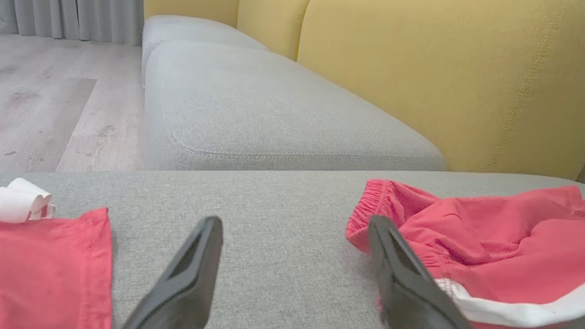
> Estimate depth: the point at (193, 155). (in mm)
approximately 558mm
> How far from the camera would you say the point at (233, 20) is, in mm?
approximately 2658mm
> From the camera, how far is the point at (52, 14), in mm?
approximately 3027mm
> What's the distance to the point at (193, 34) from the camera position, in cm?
approximately 162.4cm
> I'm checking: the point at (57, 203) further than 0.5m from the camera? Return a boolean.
false
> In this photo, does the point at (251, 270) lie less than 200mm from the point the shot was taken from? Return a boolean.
false
